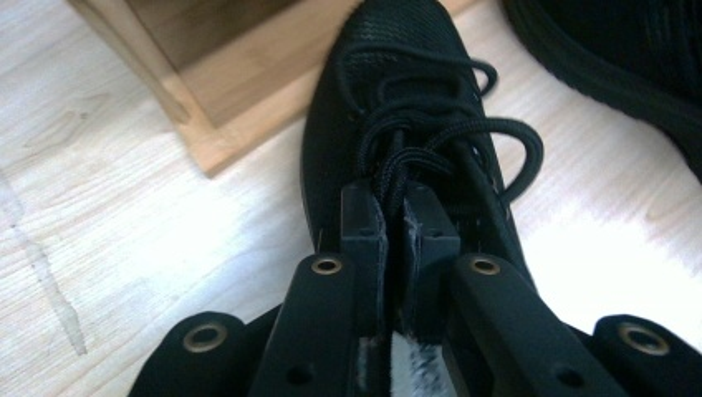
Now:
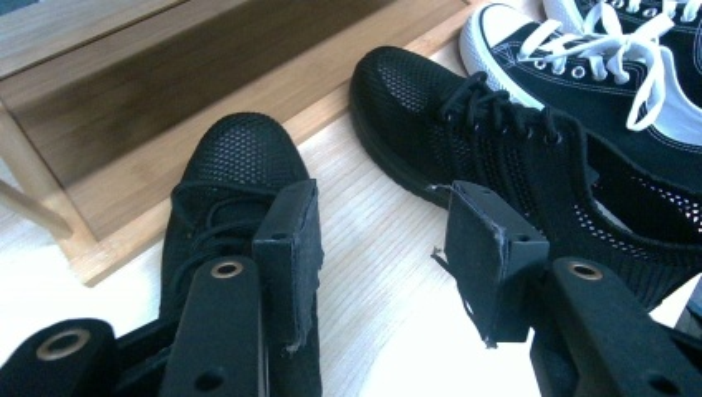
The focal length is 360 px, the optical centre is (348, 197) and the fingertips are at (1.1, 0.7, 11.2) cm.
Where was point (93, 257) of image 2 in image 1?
[212, 144]
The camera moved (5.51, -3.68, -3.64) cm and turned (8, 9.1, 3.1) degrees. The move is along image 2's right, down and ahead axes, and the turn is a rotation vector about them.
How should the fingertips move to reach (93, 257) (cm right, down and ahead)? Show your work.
Same point in image 1: (212, 144)
Lens distortion: small
With the camera's turn undone = (212, 144) rotated by (-8, -9.1, -3.1) degrees = (142, 202)
Shift in y = 202 - 257 = -55 px
Pixels from centre = 202 - 197 = 5 px
Depth = (focal length * move down - pixels from centre * move ahead) / shift = (360 * (-3.68) - 5 * (-3.64)) / (-55) = (-1324.8 - (-18.2)) / (-55) = -1306.6 / (-55) = 23.8 cm
Right of the camera ≈ -17.1 cm
Down from the camera ≈ 4.0 cm
Offset = (right, down, depth) - fingertips = (-17.1, 4.0, 23.8) - (1.1, 0.7, 11.2) = (-18.2, 3.3, 12.6) cm
Would closing now pinch that exact spot? no
